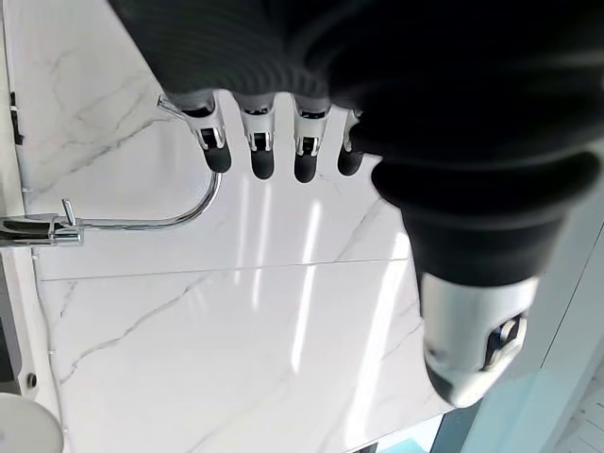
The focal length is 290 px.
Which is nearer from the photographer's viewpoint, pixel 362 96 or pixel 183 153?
pixel 362 96

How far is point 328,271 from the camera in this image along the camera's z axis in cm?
80.9

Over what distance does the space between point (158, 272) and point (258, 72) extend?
61.8 centimetres

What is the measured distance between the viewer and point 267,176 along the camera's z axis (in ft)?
0.648

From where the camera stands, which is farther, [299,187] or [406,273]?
[406,273]

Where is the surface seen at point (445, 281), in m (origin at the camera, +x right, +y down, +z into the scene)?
(0.030, 0.008, 0.063)

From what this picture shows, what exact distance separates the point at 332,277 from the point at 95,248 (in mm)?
547

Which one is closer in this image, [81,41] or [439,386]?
[439,386]

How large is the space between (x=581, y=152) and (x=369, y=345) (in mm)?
1040

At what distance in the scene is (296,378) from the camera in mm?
884

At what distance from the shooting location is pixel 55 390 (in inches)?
22.99

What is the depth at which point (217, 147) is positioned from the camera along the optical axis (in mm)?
150

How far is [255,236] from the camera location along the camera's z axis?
676 mm

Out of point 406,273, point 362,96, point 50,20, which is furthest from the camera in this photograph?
point 406,273

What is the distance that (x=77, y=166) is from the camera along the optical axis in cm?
49.4

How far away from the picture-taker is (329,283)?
2.707ft

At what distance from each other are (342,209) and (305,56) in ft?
2.323

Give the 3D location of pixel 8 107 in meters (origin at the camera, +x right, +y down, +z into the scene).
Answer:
(-0.442, -0.201, 0.426)

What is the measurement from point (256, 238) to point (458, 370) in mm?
627

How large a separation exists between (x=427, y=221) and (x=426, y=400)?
5.024 feet

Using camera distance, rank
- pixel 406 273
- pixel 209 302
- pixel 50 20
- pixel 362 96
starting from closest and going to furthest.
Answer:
pixel 362 96
pixel 50 20
pixel 209 302
pixel 406 273

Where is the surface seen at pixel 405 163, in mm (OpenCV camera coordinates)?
(20, -16, 60)

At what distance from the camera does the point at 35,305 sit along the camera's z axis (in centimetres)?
51.9
